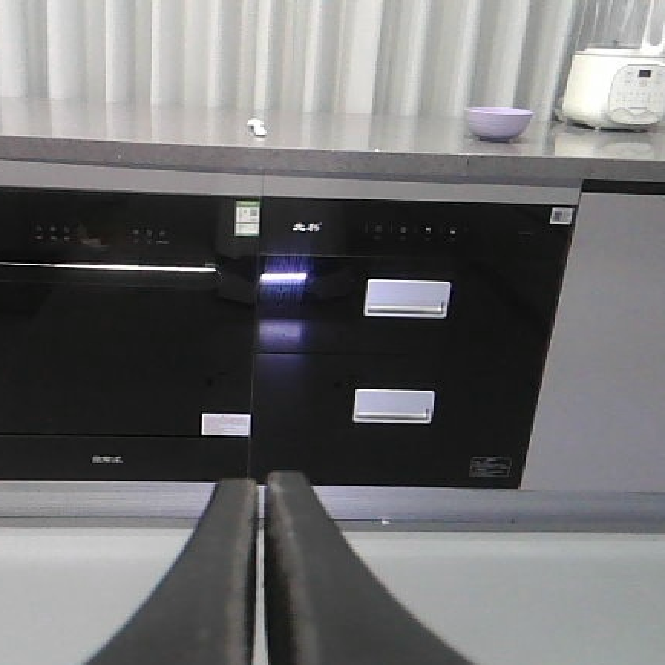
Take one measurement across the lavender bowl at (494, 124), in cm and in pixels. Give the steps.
Actual span: about 11.1 cm
Edge pixels: (468, 124), (527, 124)
Span in pixels = 527 - 468 = 59 px
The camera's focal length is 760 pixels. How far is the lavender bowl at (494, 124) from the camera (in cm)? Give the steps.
Distance = focal length * actual span / span in pixels = 760 * 11.1 / 59 = 143.0 cm
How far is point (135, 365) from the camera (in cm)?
147.4
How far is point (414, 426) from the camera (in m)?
1.56
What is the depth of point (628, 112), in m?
1.73
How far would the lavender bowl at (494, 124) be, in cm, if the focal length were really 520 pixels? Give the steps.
Distance = focal length * actual span / span in pixels = 520 * 11.1 / 59 = 97.8 cm
